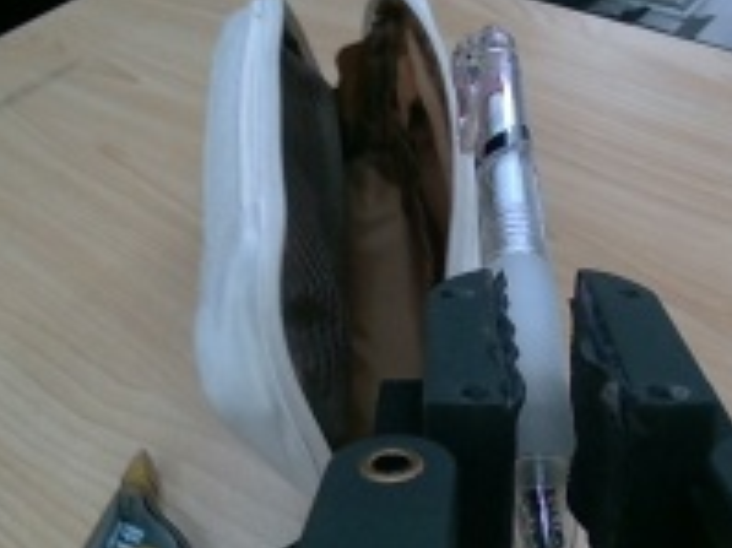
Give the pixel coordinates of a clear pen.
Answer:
(513, 207)

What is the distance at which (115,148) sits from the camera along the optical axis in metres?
0.441

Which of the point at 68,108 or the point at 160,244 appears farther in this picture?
the point at 68,108

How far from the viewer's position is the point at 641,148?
1.252ft

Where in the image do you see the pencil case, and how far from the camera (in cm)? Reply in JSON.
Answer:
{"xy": [299, 244], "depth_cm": 21.9}

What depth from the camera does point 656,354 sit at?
3.09 inches

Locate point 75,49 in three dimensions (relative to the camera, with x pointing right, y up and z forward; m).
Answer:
(-0.178, 0.140, 0.526)

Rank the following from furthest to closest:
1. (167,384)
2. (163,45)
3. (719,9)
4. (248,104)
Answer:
(719,9) > (163,45) > (167,384) > (248,104)

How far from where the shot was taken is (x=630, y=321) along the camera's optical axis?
0.280ft

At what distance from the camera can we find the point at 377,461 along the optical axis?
72 millimetres

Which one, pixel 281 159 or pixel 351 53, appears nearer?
pixel 281 159

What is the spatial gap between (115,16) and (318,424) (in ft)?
1.416

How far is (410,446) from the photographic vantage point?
72 mm

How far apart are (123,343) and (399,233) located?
0.124 meters

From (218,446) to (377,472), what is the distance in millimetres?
236

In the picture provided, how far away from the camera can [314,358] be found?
8.44 inches

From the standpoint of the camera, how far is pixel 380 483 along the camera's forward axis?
0.222 feet

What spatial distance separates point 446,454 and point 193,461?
23.8 centimetres

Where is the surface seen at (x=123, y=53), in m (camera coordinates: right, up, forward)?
(-0.146, 0.135, 0.514)
